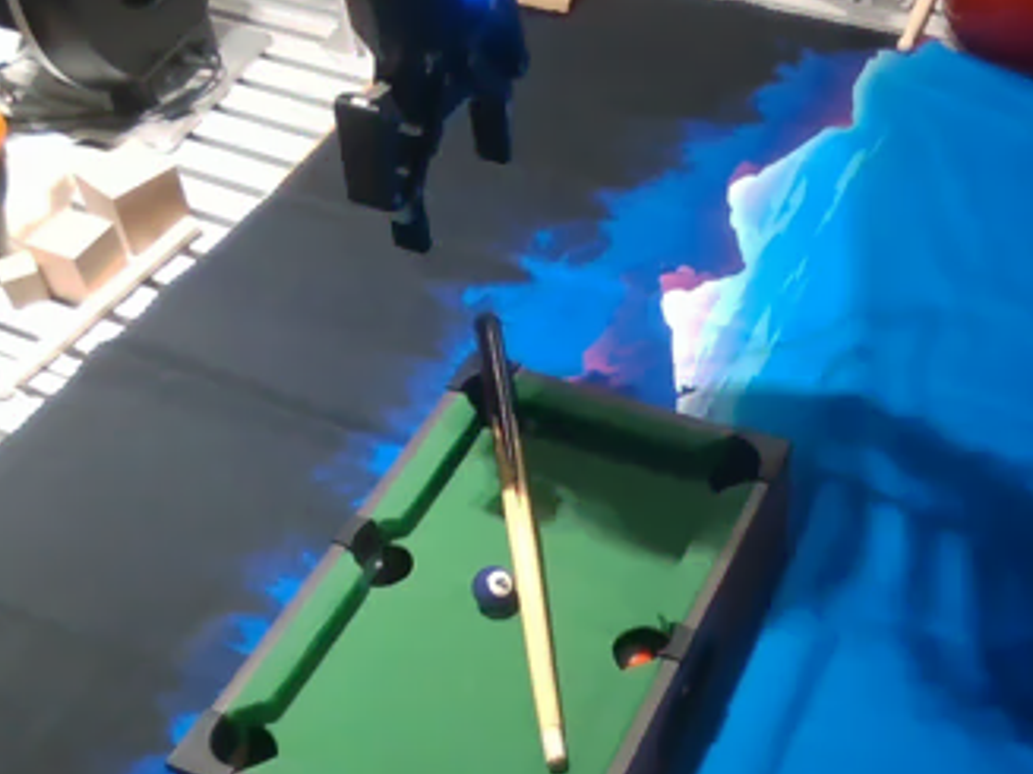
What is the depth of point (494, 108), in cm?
82.7
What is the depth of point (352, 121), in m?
0.722
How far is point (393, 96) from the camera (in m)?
0.735
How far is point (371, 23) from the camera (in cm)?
71.4
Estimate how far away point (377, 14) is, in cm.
70.7
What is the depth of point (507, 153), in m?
0.847
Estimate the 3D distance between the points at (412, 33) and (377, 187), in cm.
7.9
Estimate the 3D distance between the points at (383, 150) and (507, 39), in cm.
12.6
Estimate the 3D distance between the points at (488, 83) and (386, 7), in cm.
9.6
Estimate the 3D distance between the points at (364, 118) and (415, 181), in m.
0.054
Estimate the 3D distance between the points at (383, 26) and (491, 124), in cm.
13.3
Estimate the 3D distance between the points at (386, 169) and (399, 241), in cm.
6.2
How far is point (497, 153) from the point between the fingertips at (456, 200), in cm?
4.3
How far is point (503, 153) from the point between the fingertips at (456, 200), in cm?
4.4
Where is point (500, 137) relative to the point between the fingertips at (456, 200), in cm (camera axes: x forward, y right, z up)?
1.0, 2.4, 3.9
